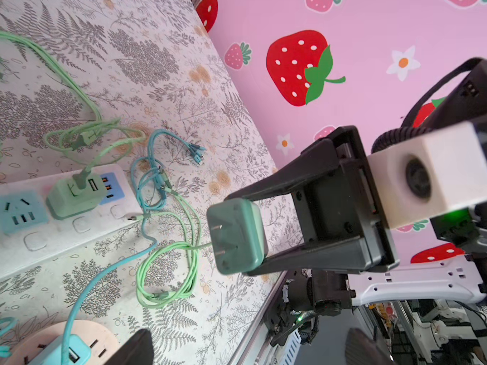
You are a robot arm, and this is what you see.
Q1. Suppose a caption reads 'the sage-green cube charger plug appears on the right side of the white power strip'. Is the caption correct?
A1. Yes

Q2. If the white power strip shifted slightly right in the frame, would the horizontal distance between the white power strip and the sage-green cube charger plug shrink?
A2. Yes

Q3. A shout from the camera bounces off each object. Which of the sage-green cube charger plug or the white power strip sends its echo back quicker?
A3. The sage-green cube charger plug

